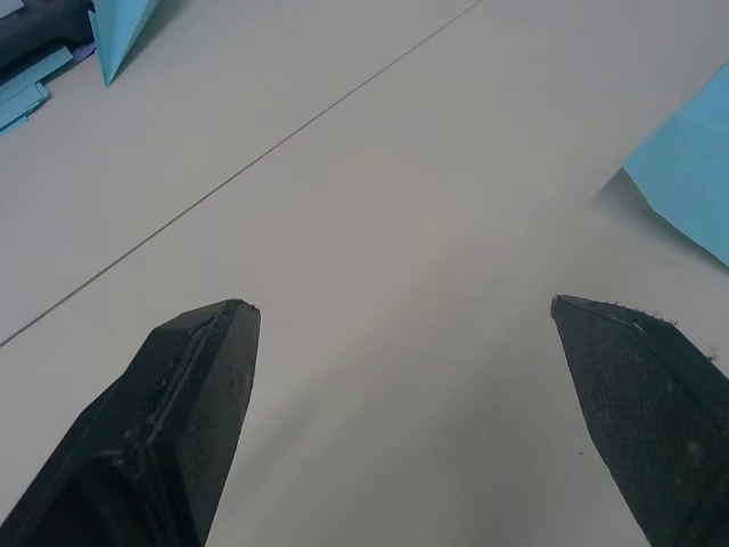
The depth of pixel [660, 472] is 6.5 cm.
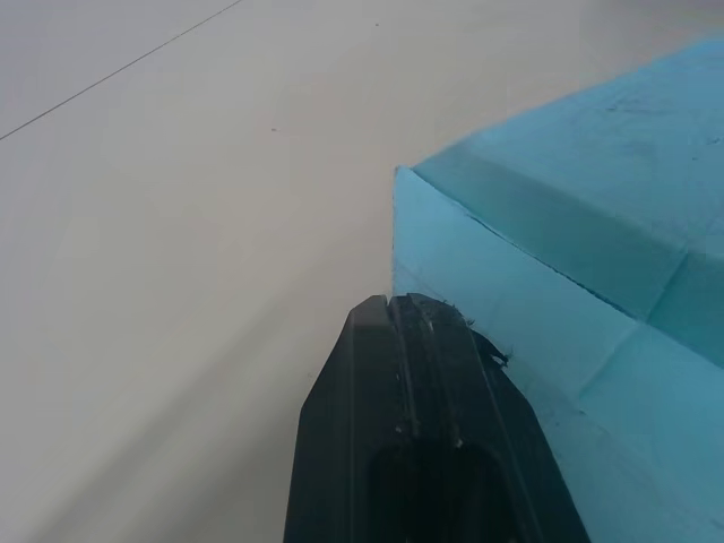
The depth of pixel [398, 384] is 6.2 cm.
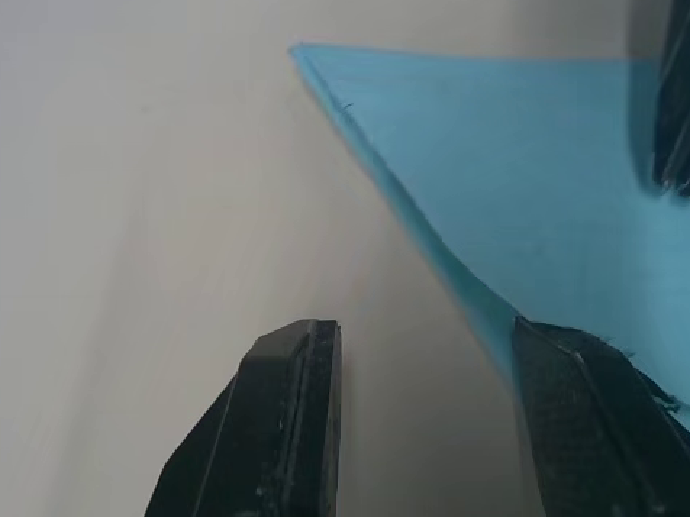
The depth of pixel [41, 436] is 11.3 cm.
